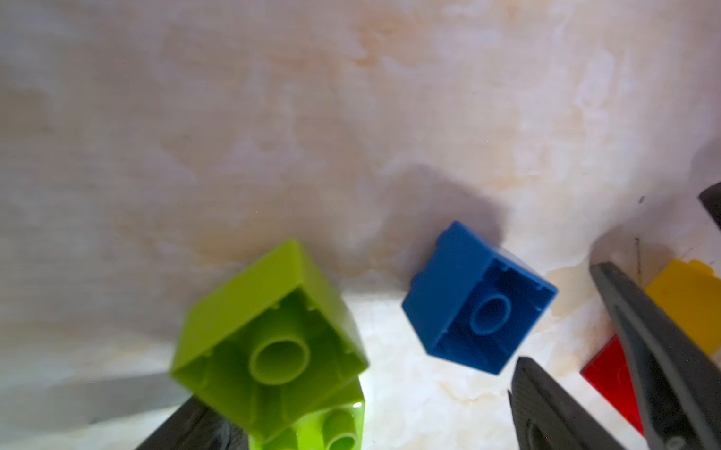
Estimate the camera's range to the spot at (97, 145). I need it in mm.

67 mm or so.

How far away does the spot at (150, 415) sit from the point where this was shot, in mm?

It's about 98 mm away.

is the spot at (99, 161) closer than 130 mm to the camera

yes

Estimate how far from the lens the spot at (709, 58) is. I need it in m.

0.105 m or so.

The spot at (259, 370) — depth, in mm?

74 mm, roughly.

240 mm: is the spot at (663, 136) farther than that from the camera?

no

